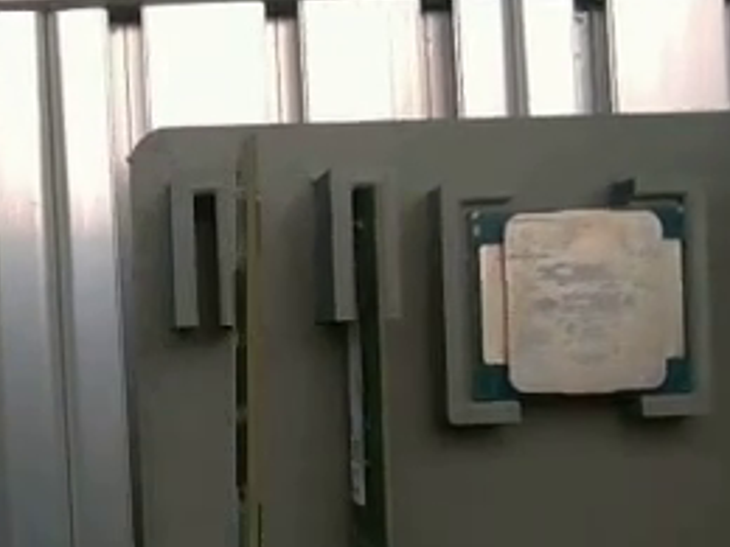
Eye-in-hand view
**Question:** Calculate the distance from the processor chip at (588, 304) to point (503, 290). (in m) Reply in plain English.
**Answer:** A straight line from the processor chip at (588, 304) to point (503, 290) would be 0.020 metres long.

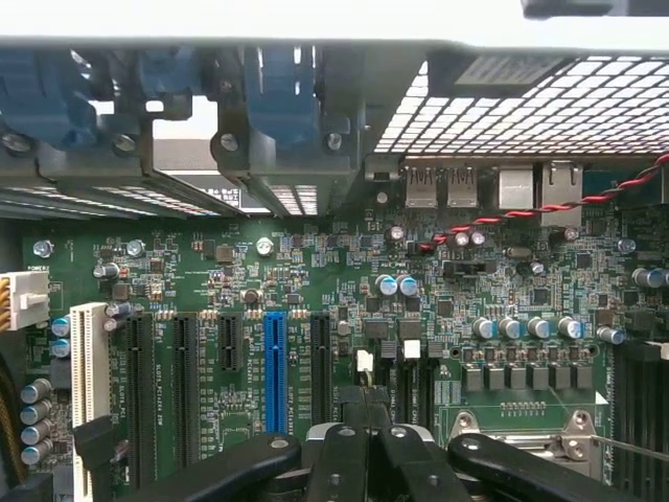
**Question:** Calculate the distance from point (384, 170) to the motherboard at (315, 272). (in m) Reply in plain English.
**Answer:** A straight line from point (384, 170) to the motherboard at (315, 272) would be 0.057 metres long.

